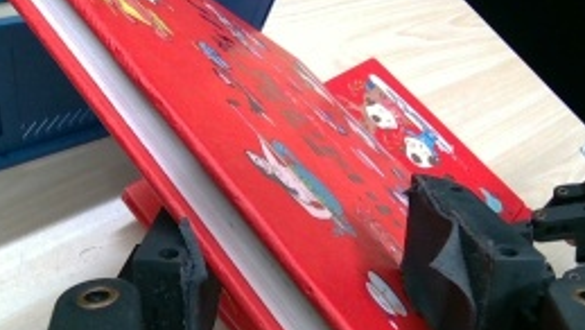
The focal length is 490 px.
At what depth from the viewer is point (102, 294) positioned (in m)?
0.069

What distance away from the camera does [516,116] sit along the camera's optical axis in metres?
0.480

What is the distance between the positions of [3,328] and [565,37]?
1.040 meters

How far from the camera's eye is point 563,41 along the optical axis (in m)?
0.968

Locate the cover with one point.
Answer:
[272,136]

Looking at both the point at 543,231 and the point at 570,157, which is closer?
the point at 543,231

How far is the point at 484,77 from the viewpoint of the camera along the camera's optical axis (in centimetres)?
49.6

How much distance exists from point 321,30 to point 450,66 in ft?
0.445

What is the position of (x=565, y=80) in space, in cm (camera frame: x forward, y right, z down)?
(98.5, 53.4, -16.5)

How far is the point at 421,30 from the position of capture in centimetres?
50.2

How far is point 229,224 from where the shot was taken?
0.090 meters

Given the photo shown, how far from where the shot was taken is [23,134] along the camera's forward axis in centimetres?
26.3

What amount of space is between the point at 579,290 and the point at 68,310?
0.235ft

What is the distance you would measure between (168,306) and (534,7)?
1.101 metres

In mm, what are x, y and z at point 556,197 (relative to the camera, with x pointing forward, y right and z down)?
(290, 154, 19)

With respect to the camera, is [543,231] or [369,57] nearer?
[543,231]

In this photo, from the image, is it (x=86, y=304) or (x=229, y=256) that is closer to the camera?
(x=86, y=304)

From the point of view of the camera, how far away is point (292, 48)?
1.358 ft
